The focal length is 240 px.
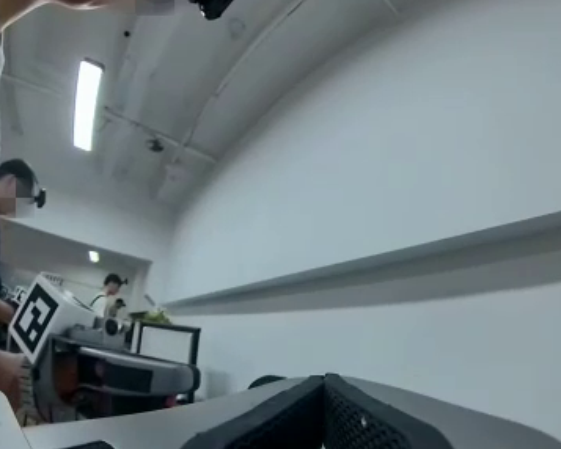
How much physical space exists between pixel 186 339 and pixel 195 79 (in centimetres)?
228.6

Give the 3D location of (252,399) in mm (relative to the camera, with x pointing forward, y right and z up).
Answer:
(76, -13, -66)

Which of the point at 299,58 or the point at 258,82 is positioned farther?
the point at 258,82

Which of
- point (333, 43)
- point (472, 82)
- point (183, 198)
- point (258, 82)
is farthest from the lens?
point (183, 198)

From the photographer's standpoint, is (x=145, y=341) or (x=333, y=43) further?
(x=333, y=43)

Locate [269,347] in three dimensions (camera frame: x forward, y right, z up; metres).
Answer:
(1.300, -0.083, -0.729)

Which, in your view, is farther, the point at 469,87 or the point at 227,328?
the point at 227,328

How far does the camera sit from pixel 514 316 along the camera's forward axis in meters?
0.45

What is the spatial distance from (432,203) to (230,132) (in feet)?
7.57

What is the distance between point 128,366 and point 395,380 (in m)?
0.87

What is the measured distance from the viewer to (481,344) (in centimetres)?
49.7

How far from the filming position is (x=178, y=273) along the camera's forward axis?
2.92m

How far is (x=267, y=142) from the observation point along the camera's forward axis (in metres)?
1.90

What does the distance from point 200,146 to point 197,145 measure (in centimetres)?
4.1

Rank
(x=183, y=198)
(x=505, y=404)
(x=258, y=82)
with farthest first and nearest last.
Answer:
(x=183, y=198) > (x=258, y=82) > (x=505, y=404)

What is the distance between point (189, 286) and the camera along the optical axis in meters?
2.40

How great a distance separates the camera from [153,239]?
150.99 inches

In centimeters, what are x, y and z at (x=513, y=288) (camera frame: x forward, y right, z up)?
(48.1, 68.0, -16.7)

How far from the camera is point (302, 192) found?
49.89 inches

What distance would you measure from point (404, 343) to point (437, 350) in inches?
4.97

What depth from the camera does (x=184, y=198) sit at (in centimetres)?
391.9

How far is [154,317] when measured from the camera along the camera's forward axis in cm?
157.3

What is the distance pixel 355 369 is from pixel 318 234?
61.0cm
